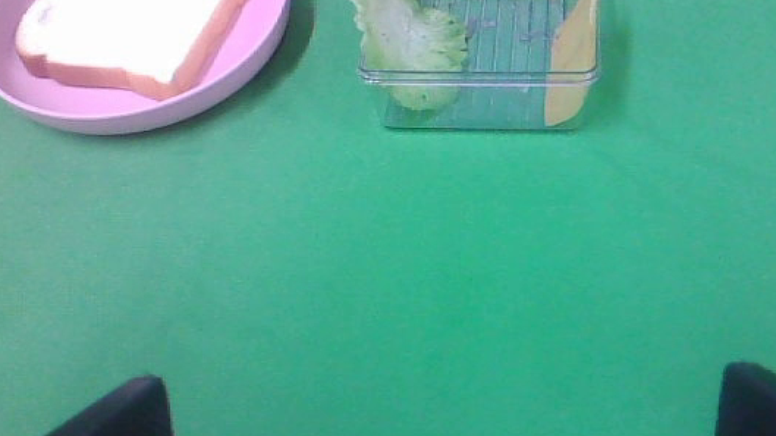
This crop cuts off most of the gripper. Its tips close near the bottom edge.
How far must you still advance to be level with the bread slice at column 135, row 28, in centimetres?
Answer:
38.4
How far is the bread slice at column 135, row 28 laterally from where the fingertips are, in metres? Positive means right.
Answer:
-0.182
